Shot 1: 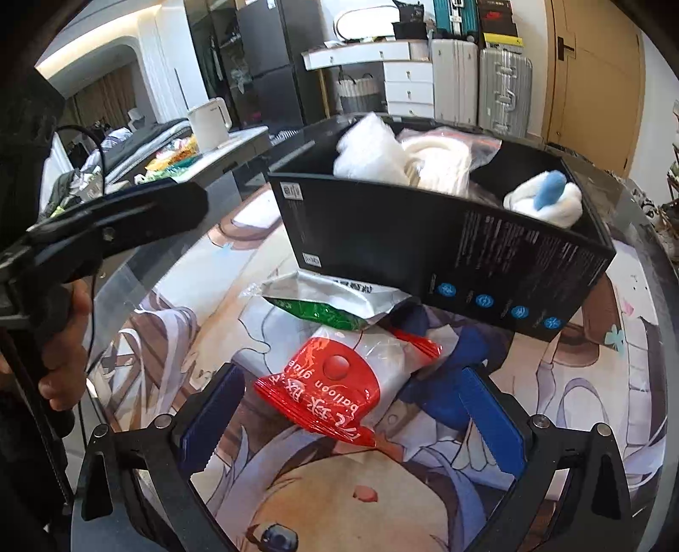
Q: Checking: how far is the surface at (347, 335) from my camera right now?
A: 11.7 centimetres
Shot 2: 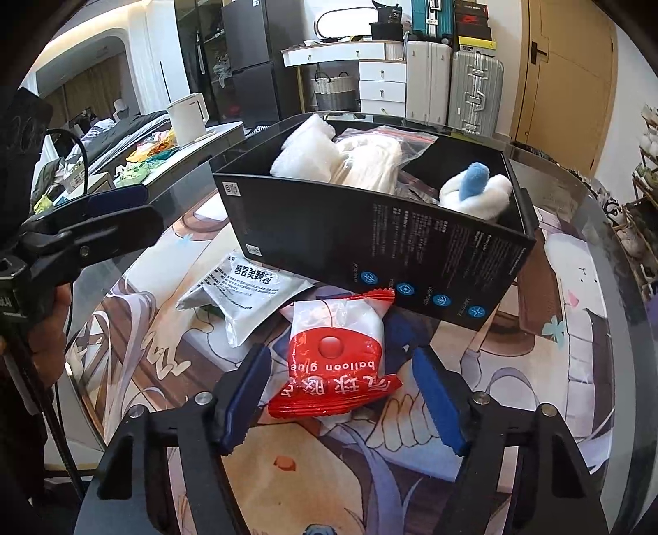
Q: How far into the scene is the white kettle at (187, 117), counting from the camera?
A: 73.3 centimetres
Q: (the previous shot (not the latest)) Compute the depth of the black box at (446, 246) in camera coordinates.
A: 11.1 centimetres
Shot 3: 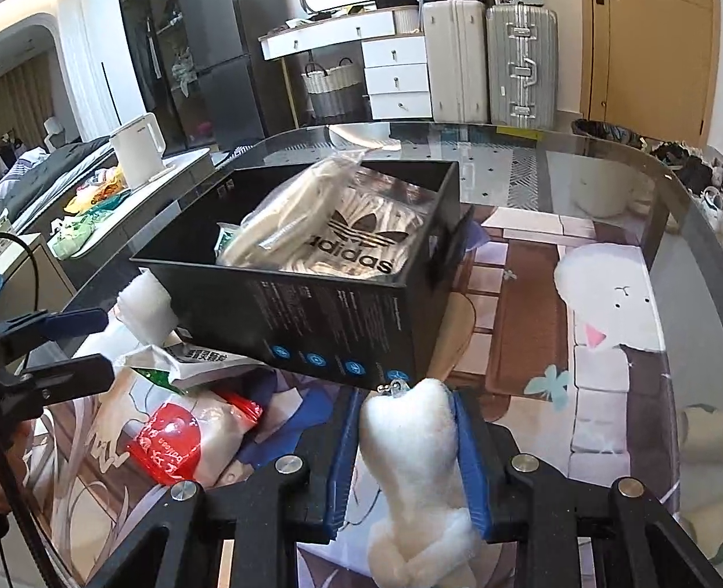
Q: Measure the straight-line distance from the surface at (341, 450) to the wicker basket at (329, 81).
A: 211.5 centimetres
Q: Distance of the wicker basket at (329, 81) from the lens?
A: 177.8 centimetres
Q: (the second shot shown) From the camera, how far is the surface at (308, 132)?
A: 13.9 centimetres
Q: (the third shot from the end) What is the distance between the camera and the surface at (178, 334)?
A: 15.6 centimetres
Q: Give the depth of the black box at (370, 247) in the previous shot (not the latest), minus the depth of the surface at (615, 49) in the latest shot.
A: -119.2 centimetres
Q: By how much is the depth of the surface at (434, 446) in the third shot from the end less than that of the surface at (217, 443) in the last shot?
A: 5.2 centimetres
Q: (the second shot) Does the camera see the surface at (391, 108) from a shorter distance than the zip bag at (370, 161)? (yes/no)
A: No
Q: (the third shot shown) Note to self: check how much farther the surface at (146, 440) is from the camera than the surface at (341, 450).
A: 6.2 centimetres
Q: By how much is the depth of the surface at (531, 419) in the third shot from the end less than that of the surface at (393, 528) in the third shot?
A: 3.8 centimetres
